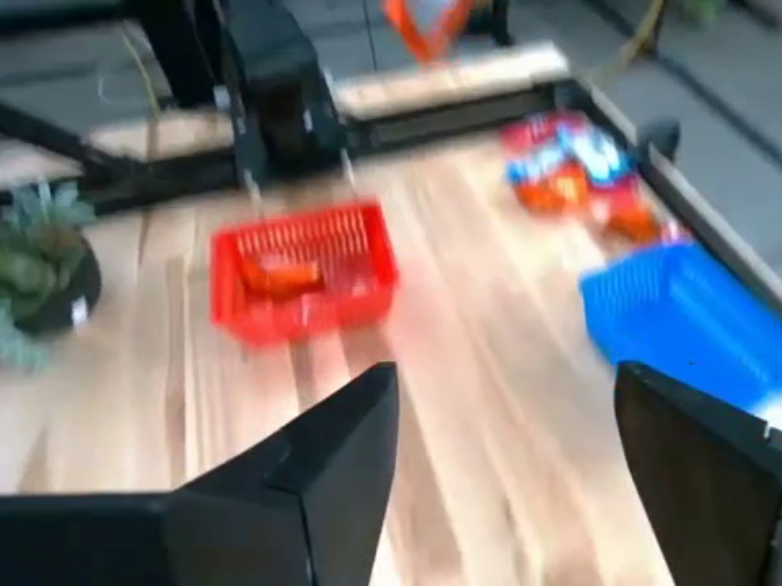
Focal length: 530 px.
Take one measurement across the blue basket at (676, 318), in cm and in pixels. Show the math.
Physical size ≈ 15.3 cm
Edge pixels: (612, 265), (764, 403)
Size in the image = √((764 - 612)² + (403 - 265)²) = 205 px
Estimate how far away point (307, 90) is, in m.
0.53
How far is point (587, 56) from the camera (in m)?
2.52
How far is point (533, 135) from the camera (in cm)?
63.7
